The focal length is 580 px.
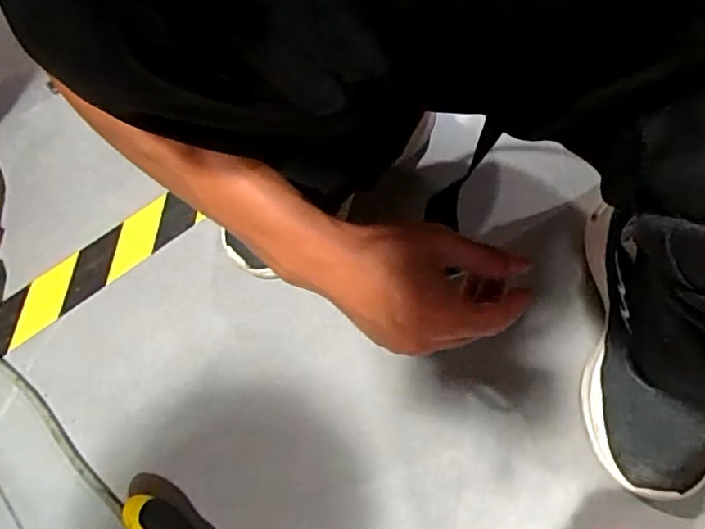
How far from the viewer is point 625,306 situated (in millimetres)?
454

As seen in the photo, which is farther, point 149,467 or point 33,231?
point 33,231

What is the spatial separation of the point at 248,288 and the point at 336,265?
22.6 centimetres

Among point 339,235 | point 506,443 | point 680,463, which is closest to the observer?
point 339,235

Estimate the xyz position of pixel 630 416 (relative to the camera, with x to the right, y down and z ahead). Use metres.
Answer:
(0.206, 0.113, 0.443)

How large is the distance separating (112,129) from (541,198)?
41.1 cm

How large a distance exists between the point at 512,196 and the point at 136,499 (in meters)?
0.428

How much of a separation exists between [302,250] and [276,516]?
0.244 metres

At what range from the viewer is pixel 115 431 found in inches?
18.43

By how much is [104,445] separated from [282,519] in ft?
0.510

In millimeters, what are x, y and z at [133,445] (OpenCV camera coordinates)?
(-179, 147, 465)

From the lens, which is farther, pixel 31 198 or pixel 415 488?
pixel 31 198

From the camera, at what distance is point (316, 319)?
52.2 centimetres

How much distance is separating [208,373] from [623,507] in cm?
34.8

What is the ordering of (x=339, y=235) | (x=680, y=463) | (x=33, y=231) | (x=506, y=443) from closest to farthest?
(x=339, y=235)
(x=680, y=463)
(x=506, y=443)
(x=33, y=231)

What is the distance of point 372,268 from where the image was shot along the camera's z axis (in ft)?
1.051

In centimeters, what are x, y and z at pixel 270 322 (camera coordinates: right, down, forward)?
(-7.4, 5.2, 52.2)

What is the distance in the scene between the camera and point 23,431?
46.7 cm

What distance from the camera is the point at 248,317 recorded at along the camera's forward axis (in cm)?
52.2

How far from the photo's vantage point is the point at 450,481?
46.3 cm

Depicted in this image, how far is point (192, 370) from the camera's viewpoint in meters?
0.499

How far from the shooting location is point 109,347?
0.497m

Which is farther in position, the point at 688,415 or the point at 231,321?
the point at 231,321
